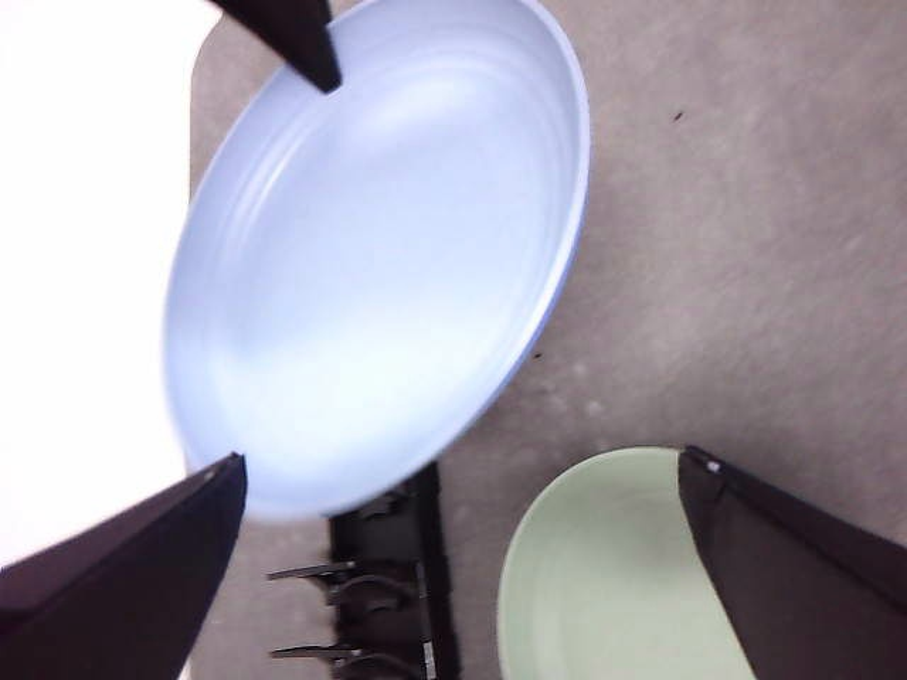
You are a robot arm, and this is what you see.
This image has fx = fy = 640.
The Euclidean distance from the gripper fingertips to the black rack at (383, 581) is 348 millimeters.
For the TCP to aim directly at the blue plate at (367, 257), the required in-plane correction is 41 millimeters left and 10 millimeters up.
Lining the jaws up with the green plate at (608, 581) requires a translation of 81 millimeters right and 181 millimeters down.
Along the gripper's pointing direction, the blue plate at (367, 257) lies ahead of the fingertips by 152 millimeters.
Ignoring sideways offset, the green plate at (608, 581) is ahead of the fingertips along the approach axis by 176 millimeters.
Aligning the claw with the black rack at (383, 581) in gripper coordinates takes 56 millimeters left and 241 millimeters down.
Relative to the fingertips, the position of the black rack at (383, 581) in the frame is lower.
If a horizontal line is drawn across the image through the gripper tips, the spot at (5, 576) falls below it.
